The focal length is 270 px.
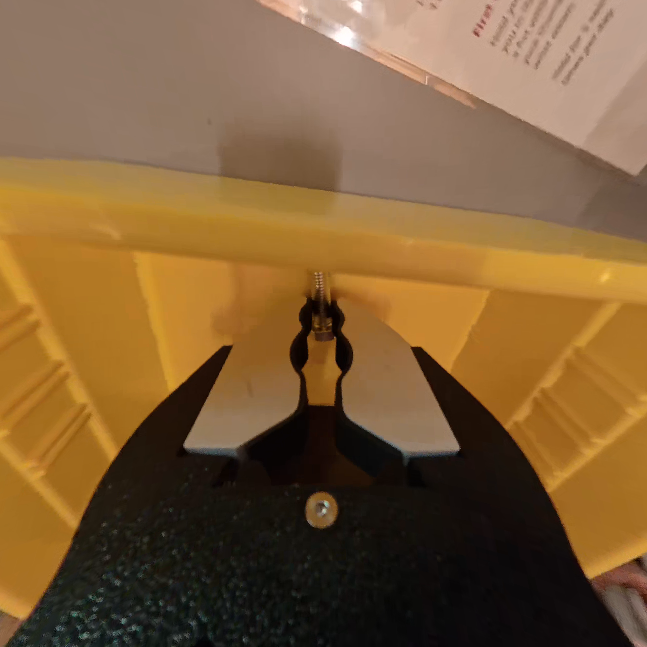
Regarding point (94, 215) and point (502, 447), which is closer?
point (94, 215)

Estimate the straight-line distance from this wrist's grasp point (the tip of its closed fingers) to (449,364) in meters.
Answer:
0.10

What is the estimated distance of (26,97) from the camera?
0.10m

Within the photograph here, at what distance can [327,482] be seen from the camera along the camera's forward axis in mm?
174

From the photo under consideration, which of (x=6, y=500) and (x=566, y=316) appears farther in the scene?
(x=566, y=316)

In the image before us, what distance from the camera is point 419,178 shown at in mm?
117

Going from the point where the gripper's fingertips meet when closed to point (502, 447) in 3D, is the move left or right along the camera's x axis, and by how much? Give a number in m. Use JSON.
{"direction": "right", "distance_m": 0.042}

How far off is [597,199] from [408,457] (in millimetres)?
151

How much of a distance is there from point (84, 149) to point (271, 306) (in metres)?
0.10

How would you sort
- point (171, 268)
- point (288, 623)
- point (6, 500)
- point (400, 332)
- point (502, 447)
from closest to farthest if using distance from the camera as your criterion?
point (288, 623) < point (502, 447) < point (6, 500) < point (171, 268) < point (400, 332)

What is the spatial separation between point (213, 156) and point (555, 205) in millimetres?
153

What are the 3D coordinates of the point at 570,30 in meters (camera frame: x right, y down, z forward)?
(0.084, -0.099, 0.092)

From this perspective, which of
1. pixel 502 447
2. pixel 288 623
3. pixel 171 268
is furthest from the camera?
pixel 171 268

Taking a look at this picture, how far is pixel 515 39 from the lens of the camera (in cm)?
9.3

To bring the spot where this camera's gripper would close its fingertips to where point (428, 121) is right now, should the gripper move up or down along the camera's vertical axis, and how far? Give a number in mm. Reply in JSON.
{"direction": "up", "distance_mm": 68}

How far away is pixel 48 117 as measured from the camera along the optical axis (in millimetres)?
100

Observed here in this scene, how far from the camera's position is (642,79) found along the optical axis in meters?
0.10

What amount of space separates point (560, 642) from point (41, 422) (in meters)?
0.14

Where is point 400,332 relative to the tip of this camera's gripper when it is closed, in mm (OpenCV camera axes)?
(46, 16, 18)

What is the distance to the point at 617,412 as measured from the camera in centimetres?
9.3

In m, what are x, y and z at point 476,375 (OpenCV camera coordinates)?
(0.089, 0.030, 0.157)

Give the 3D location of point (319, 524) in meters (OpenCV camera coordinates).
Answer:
(-0.001, 0.036, 0.048)

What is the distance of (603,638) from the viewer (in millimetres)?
39

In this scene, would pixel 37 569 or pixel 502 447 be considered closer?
pixel 502 447

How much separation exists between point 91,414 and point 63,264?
0.211 ft

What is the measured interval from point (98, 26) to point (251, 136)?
54 mm

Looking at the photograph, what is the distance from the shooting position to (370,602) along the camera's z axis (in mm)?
39
